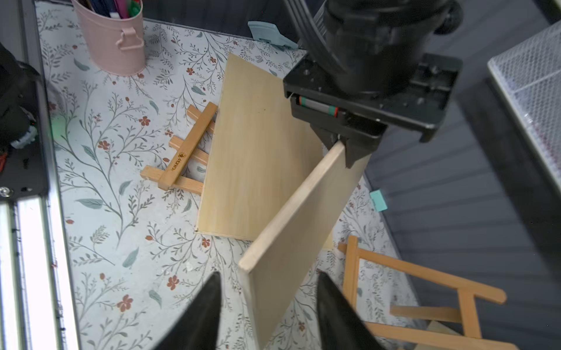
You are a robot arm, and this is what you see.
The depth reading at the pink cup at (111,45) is 31.2 cm.
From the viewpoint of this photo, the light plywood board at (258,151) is 43.6 cm away.
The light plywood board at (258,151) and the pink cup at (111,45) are 30.4 cm apart.
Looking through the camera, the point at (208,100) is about 45.4 cm away.
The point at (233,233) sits 33.6 cm from the camera.
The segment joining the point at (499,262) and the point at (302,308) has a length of 47.0 cm.
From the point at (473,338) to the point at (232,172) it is 45.6 cm.
